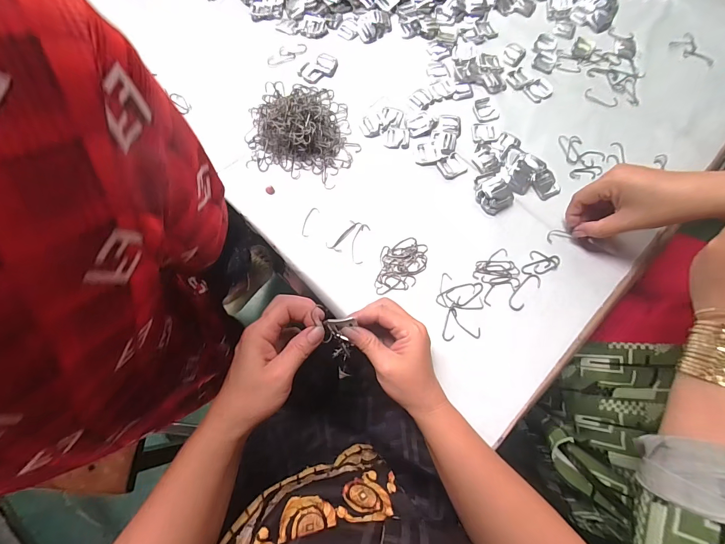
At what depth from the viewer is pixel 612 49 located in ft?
1.73

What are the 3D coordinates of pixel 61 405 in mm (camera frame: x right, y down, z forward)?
(-174, 77, 200)

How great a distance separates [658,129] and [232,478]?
2.190 feet

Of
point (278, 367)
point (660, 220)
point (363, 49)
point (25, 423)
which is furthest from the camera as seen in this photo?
point (363, 49)

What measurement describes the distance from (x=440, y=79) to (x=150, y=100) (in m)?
0.43

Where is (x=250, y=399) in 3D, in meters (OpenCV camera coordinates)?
(-0.089, 0.101, 0.276)

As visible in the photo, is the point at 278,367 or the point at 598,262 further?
the point at 598,262

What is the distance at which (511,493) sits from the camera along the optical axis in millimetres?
298

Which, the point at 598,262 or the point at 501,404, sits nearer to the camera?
the point at 501,404

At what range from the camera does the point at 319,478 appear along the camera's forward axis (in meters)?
0.34

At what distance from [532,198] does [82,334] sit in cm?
46.8

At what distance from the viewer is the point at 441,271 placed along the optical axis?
412 millimetres

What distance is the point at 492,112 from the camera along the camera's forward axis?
1.587 ft

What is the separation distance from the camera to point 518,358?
0.38 m

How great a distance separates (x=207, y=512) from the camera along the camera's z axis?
27.0 cm

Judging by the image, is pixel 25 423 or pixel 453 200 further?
pixel 453 200

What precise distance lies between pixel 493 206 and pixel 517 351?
17.6 cm

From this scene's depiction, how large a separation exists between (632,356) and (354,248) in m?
0.35

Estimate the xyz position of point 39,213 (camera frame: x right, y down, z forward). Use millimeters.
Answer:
(-133, -24, 142)

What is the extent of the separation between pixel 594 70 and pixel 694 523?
0.56m

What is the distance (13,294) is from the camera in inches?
5.68

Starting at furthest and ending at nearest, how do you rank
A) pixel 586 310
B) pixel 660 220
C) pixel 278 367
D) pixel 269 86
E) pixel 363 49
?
pixel 363 49 → pixel 269 86 → pixel 586 310 → pixel 660 220 → pixel 278 367

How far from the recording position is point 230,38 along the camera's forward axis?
53.0 centimetres
